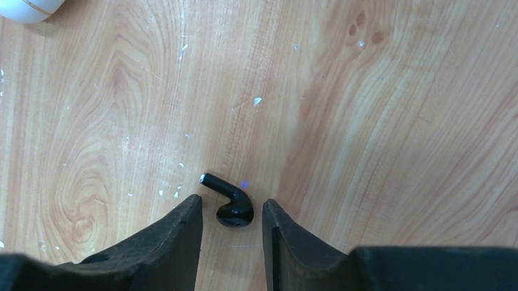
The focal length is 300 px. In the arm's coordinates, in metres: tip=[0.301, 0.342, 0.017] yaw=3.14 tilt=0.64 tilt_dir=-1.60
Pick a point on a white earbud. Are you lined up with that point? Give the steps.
White earbud: pixel (35, 13)
Spot straight below the gripper: (231, 203)
Gap right in the image ≈ -0.077 m
Gap up in the image ≈ 0.086 m
Image right, in the arm's axes = (cos(yaw), sin(yaw)) = (cos(3.14), sin(3.14)) = (-1.000, 0.002)
Image up, in the arm's axes = (-sin(yaw), cos(yaw)) = (-0.002, -1.000)
Move = gap right × image right + gap up × image up = -0.077 × (-1.000, 0.002) + 0.086 × (-0.002, -1.000) = (0.077, -0.086) m
New position = tip + move = (0.301, 0.342) + (0.077, -0.086) = (0.378, 0.256) m
Distance to move = √(0.077² + (-0.086)²) = 0.115 m
Lined up (within 0.02 m)? 0.115 ≥ 0.02, so no
